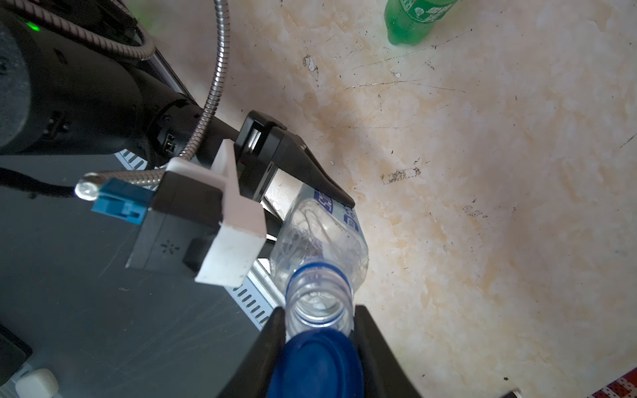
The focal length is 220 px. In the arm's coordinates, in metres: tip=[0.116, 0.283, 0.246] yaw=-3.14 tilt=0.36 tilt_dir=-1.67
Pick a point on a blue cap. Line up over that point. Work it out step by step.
Blue cap: at (317, 370)
Where the gripper would land: (322, 322)
Gap right in the image ≈ -0.003 m
Gap up in the image ≈ 0.001 m
Image right, in the arm's axes = (cos(yaw), sin(yaw)) = (cos(-3.14), sin(-3.14)) = (-1.000, -0.002)
Image up, in the arm's axes = (-sin(yaw), cos(yaw)) = (0.002, -1.000)
Move = gap right · image right + gap up · image up = -0.003 · (-1.000, -0.002) + 0.001 · (0.002, -1.000) = (0.003, -0.001) m
Goal = tip + move = (0.116, 0.283) + (0.003, -0.001) = (0.119, 0.282) m
Distance to move = √(0.003² + (-0.001)²) = 0.003 m
Already lined up (within 0.02 m)? 0.003 < 0.02, so yes
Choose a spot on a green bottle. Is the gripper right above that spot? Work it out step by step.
Green bottle: at (412, 17)
Where the gripper would land: (322, 322)
Gap right in the image ≈ 0.099 m
Gap up in the image ≈ 0.209 m
Image right, in the arm's axes = (cos(yaw), sin(yaw)) = (cos(-3.14), sin(-3.14)) = (-1.000, -0.002)
Image up, in the arm's axes = (-sin(yaw), cos(yaw)) = (0.002, -1.000)
Move = gap right · image right + gap up · image up = 0.099 · (-1.000, -0.002) + 0.209 · (0.002, -1.000) = (-0.099, -0.209) m
Goal = tip + move = (0.116, 0.283) + (-0.099, -0.209) = (0.017, 0.074) m
Distance to move = √((-0.099)² + (-0.209)²) = 0.231 m
Lined up (within 0.02 m)? 0.231 ≥ 0.02, so no
